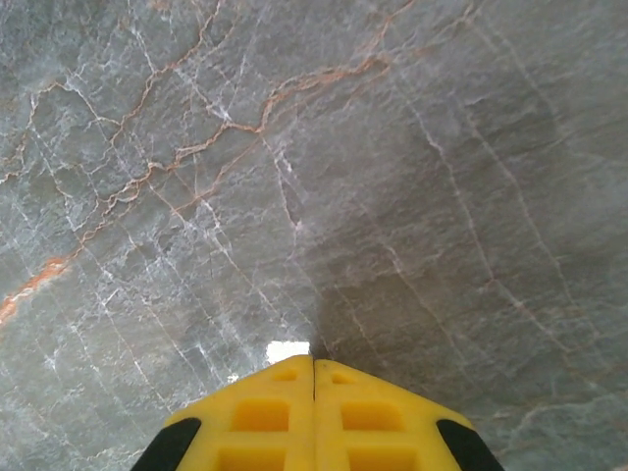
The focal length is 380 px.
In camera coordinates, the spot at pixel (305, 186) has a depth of nine centimetres.
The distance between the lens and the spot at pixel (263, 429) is seven centimetres.
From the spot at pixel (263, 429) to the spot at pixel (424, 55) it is eight centimetres.
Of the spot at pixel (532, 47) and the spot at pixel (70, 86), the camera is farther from the spot at pixel (70, 86).
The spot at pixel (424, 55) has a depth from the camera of seven centimetres.
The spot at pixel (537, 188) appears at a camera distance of seven centimetres.
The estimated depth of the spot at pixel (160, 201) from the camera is ten centimetres.
